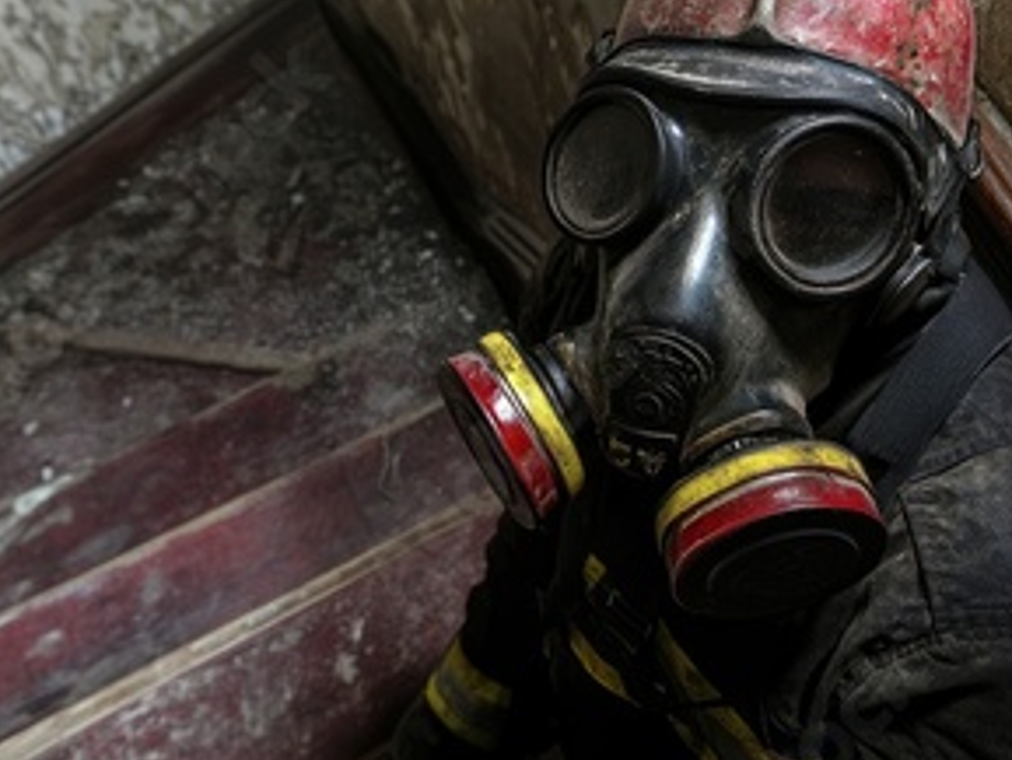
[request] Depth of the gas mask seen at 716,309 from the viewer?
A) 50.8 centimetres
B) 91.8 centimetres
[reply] A)
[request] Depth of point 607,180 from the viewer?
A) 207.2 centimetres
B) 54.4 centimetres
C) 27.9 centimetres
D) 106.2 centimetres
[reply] B)
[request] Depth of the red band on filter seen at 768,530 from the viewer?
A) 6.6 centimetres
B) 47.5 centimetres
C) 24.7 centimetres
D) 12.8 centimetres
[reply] B)
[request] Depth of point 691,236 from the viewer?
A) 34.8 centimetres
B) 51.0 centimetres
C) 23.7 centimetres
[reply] B)
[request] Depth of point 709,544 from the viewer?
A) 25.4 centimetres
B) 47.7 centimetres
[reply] B)
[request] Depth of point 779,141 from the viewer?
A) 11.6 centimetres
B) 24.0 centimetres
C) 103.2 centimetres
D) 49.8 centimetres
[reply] D)
